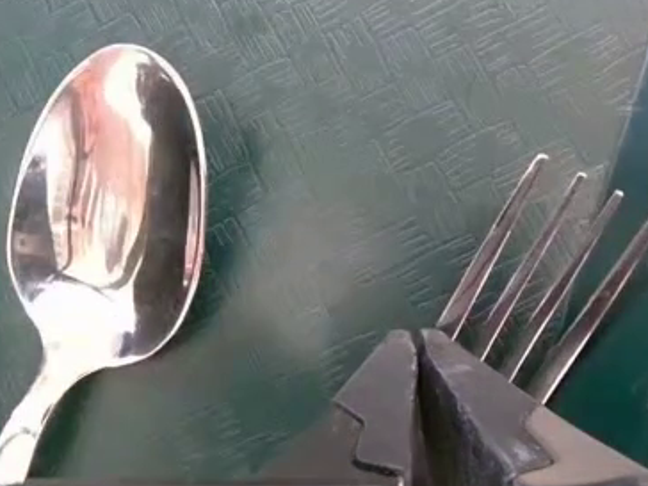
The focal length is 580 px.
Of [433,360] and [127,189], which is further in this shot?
[127,189]

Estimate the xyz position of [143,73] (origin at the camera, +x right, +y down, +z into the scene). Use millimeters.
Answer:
(-33, -31, 112)

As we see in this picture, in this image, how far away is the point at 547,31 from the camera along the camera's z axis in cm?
11.7

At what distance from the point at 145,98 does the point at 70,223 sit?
0.028 m

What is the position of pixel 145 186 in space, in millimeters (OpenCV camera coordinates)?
(-33, -11, 113)

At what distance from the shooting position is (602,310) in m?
0.108

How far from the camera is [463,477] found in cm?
7.5

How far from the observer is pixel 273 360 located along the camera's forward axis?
121 mm

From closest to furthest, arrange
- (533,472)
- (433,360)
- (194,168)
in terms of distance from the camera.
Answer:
(533,472)
(433,360)
(194,168)

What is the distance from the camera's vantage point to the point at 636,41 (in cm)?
11.3

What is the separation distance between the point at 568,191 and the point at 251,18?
76 mm

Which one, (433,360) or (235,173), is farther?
(235,173)

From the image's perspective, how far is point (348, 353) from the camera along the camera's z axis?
0.119m

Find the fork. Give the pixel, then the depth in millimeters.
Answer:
(554, 285), 110 millimeters

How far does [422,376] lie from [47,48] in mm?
110

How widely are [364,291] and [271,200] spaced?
2.7cm

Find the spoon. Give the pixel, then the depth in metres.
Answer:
(100, 214), 0.115 metres

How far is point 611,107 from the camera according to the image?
0.372ft

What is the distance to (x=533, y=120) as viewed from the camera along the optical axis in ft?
0.381
